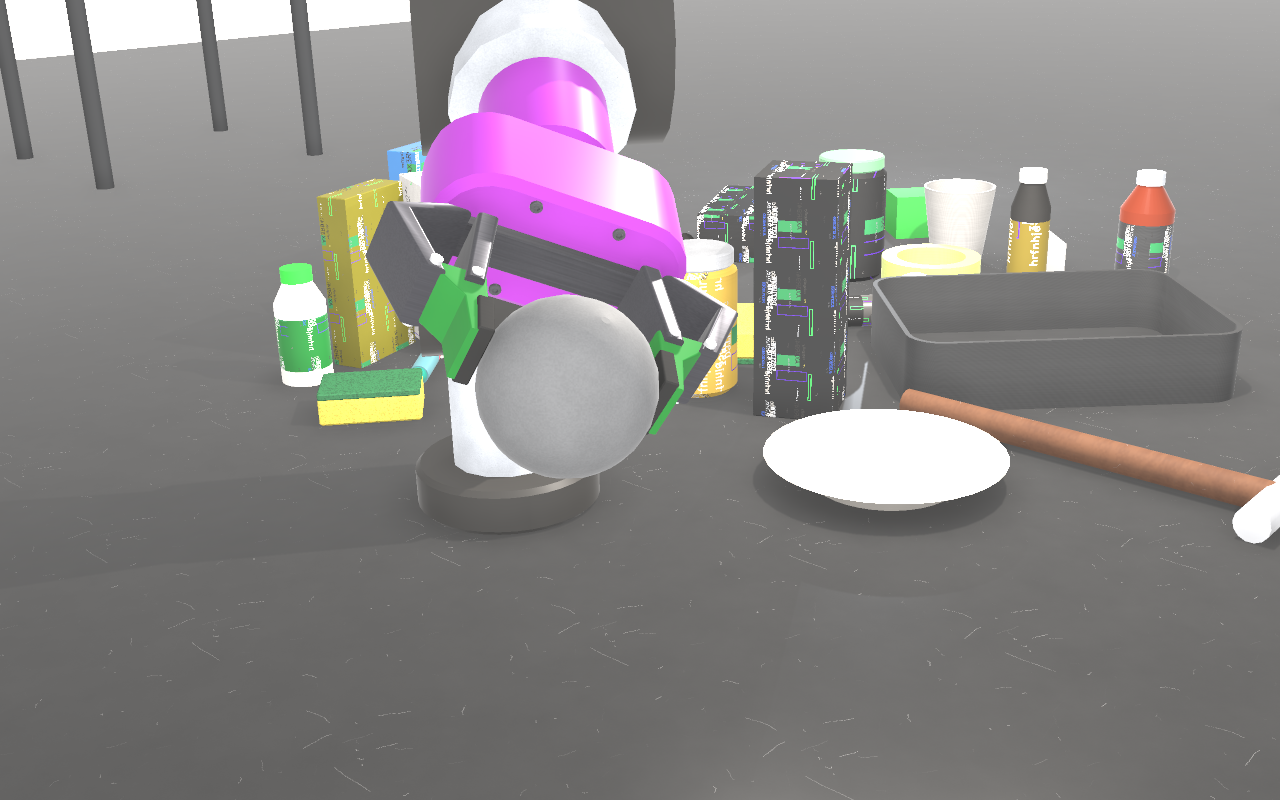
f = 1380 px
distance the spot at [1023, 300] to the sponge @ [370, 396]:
0.67m.
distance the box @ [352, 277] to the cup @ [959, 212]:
0.73m.
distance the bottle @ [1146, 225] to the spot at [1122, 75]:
1.80m.
